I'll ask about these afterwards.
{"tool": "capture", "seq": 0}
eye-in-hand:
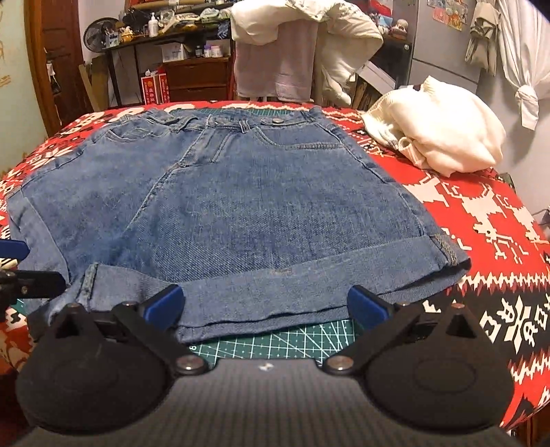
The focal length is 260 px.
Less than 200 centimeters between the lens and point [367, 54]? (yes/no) yes
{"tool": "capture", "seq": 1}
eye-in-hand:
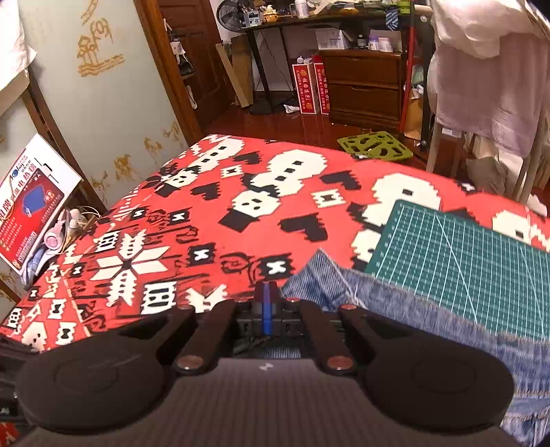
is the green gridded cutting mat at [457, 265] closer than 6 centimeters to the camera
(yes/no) no
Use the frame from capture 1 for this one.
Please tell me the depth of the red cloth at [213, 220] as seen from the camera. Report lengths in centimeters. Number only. 24.5
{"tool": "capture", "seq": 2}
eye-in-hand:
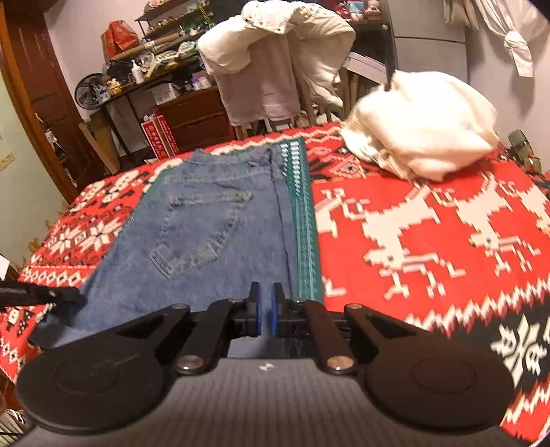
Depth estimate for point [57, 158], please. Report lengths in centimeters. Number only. 128.7
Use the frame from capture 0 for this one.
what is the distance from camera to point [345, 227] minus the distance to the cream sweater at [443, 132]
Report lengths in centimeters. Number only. -7.0
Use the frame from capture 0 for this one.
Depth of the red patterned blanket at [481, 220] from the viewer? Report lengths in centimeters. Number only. 22.0
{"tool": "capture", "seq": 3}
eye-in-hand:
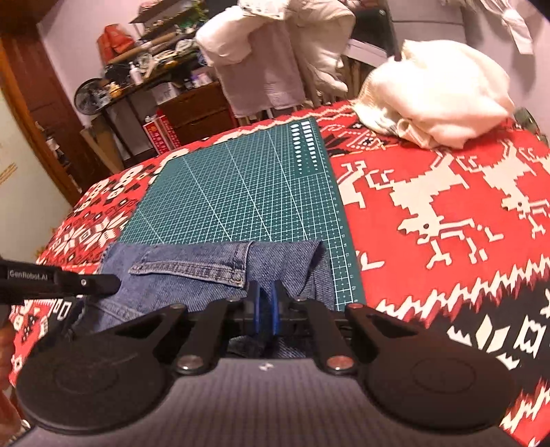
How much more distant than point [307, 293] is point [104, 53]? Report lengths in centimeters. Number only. 122.1
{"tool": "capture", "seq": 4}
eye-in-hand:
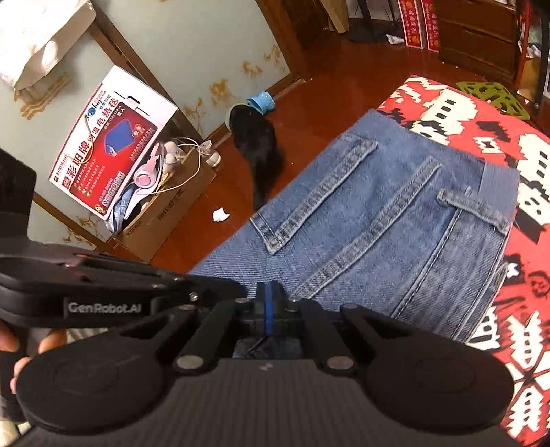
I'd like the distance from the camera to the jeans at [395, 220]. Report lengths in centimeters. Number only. 15.1
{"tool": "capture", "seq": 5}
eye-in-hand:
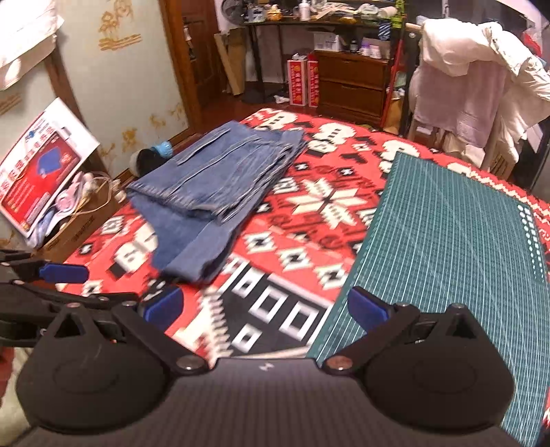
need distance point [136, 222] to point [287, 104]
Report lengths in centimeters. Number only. 193.2
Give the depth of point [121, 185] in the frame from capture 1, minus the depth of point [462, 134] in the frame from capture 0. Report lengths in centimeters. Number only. 102.5
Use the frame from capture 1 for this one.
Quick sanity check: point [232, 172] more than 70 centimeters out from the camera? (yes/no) no
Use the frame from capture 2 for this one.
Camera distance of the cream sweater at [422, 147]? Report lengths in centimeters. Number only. 24.4
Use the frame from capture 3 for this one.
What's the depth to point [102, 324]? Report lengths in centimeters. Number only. 17.7
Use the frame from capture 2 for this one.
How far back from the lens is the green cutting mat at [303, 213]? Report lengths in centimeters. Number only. 28.5
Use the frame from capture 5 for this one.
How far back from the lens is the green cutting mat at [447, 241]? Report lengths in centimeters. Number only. 25.5
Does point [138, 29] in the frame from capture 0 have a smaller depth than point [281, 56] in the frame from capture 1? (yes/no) yes
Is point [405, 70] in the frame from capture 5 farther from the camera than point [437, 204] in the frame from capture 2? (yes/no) yes
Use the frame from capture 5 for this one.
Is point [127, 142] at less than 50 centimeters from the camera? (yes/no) no
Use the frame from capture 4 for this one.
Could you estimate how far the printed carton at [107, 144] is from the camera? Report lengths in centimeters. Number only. 81.4
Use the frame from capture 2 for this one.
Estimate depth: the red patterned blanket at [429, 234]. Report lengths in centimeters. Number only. 21.4
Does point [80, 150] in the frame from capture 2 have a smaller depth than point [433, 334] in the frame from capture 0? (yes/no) no
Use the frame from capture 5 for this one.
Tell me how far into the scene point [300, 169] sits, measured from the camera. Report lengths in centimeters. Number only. 37.9
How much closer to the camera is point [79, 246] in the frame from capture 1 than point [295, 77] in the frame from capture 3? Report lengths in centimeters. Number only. 49.3
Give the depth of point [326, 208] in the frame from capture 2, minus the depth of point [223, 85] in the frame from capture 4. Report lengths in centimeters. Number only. -86.4
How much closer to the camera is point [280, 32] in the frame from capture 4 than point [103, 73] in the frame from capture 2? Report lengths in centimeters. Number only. 55.5
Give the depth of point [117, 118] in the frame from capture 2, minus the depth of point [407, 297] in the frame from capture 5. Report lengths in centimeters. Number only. 179.6
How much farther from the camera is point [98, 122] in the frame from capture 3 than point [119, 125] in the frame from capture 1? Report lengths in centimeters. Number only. 87.6
